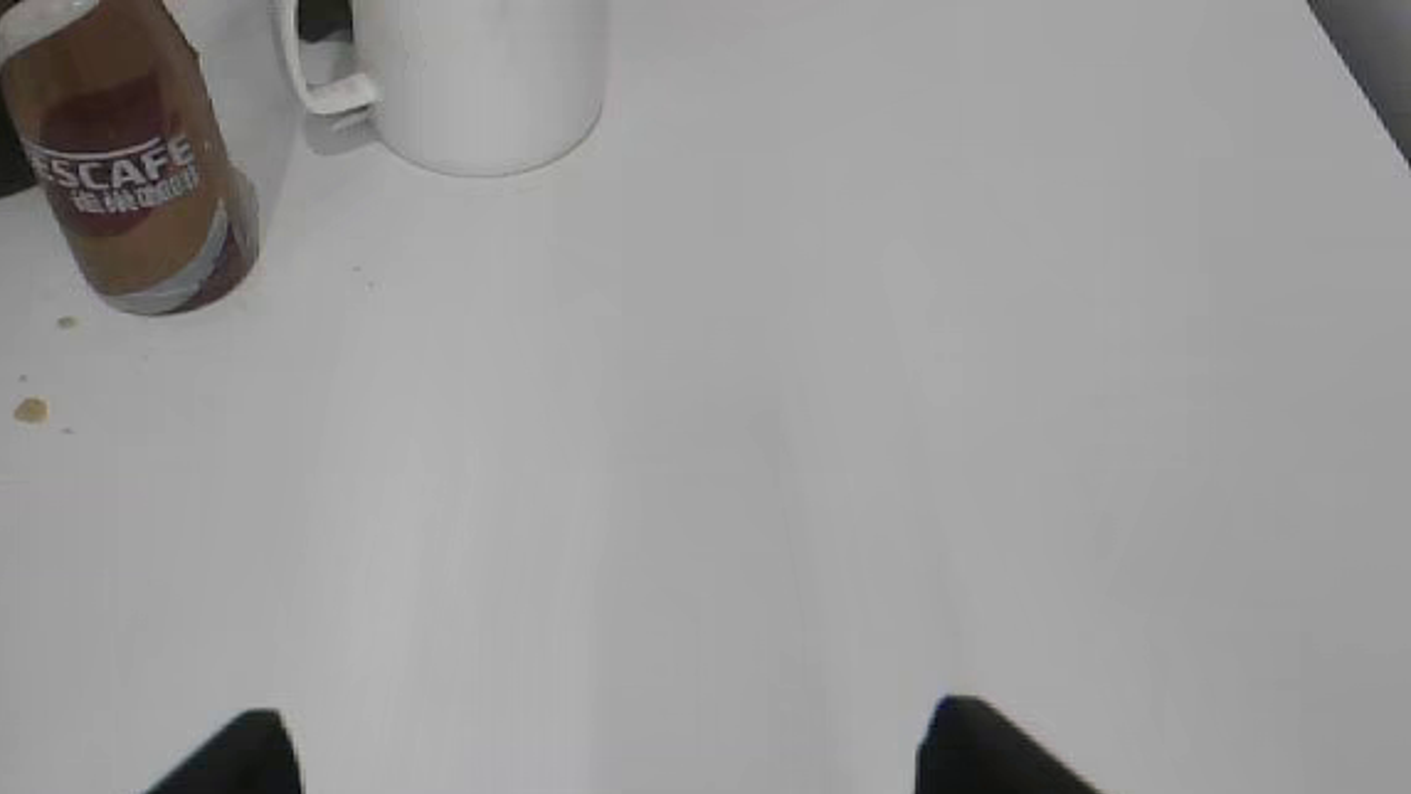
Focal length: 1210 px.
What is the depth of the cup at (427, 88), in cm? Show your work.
True span ≈ 10.3 cm
Opposite edges: (297, 88), (603, 88)
Span in the image = 603 − 297 = 306 px
Distance from the camera = focal length × true span / span in the image = 1210 × 10.3 / 306 = 40.7 cm
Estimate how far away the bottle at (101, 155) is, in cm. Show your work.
True span ≈ 5.2 cm
Opposite edges: (39, 181), (213, 111)
Span in the image = √((213 − 39)² + (181 − 111)²) = 188 px
Distance from the camera = focal length × true span / span in the image = 1210 × 5.2 / 188 = 33.5 cm
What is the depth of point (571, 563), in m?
0.33
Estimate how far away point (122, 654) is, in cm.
31.1
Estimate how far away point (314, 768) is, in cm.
29.3
